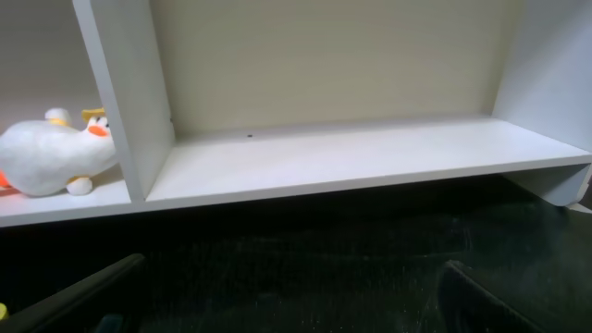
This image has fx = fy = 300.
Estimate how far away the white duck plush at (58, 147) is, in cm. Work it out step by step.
Actual size ~ 8.6 cm
Edges: (58, 108), (58, 191)
Apparent size = 191 - 108 = 83 px
Depth = focal length * actual size / apparent size = 300 * 8.6 / 83 = 31.1 cm
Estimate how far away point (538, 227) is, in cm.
38.4
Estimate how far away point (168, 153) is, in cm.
39.8
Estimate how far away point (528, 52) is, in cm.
45.4
